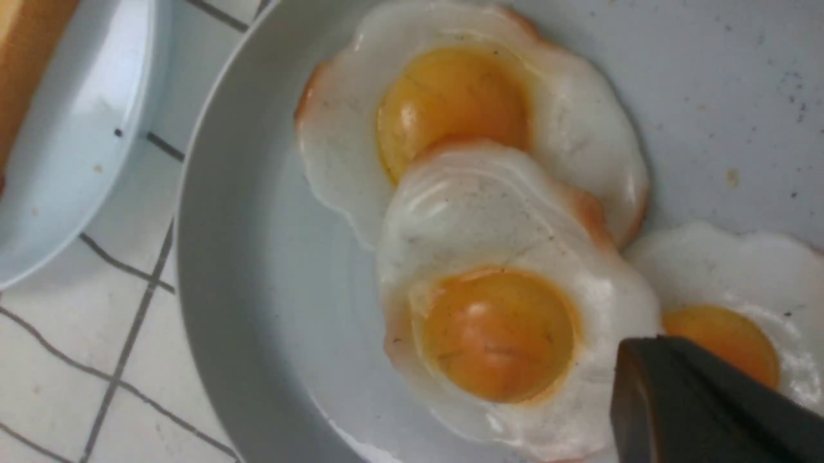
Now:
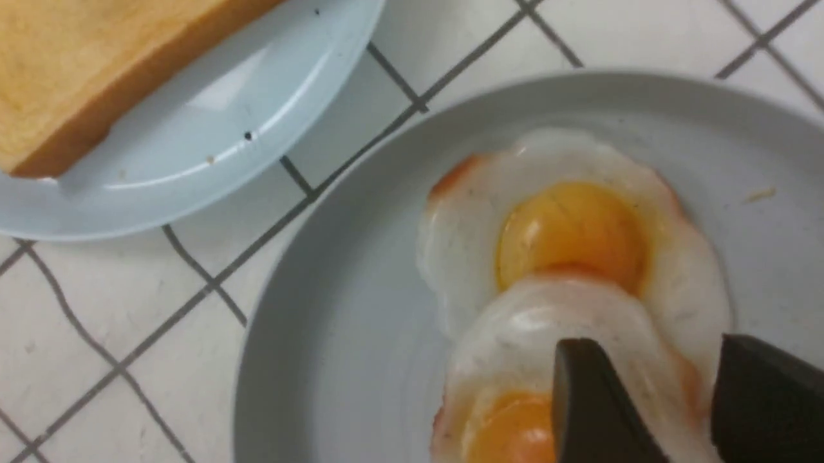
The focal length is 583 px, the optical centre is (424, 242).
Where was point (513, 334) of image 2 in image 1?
[414, 226]
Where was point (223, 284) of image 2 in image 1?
[161, 277]
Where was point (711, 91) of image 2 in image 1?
out of view
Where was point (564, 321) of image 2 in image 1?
[452, 196]
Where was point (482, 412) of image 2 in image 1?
[419, 309]
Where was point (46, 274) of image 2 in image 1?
[19, 322]
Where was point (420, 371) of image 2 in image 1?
[361, 291]
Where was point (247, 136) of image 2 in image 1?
[118, 133]
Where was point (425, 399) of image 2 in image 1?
[376, 314]
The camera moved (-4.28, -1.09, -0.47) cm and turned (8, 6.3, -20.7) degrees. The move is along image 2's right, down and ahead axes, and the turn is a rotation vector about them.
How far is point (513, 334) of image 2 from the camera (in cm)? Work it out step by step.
Match in image 1: (414, 226)
Lens distortion: small
Corrected for the turn = (414, 226) rotated by (-8, -6.3, 20.7) degrees = (342, 292)
Parallax in x = 342 − 513 = -171 px
Pixels from centre = 342 − 424 = -82 px
Depth = (focal length × move right − pixels from centre × move ahead) ÷ parallax = (583 × (-4.28) − (-82) × (-0.47)) ÷ (-171) = (-2495.24 − 38.54) ÷ (-171) = -2533.78 ÷ (-171) = 14.8 cm
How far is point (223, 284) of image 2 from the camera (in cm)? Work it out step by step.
Match in image 1: (161, 277)
Lens distortion: small
Corrected for the turn = (161, 277) rotated by (-8, -6.3, 20.7) degrees = (69, 248)
Parallax in x = 69 − 223 = -154 px
Pixels from centre = 69 − 424 = -355 px
Depth = (focal length × move right − pixels from centre × move ahead) ÷ parallax = (583 × (-4.28) − (-355) × (-0.47)) ÷ (-154) = (-2495.24 − 166.85) ÷ (-154) = -2662.09 ÷ (-154) = 17.3 cm
